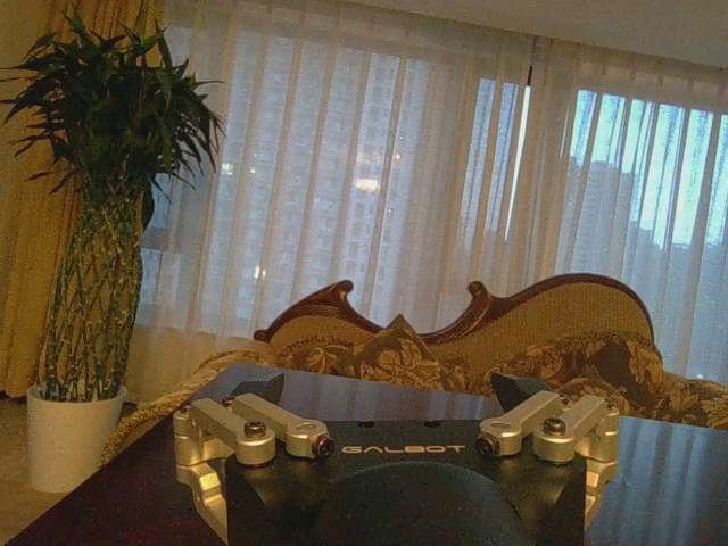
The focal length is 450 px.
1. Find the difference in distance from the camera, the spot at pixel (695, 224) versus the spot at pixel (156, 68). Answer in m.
1.01 metres
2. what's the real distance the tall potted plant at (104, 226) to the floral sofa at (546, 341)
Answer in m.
1.74 metres
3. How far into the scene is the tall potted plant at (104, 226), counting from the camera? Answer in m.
1.66 metres
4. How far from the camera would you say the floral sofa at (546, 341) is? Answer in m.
1.74 metres
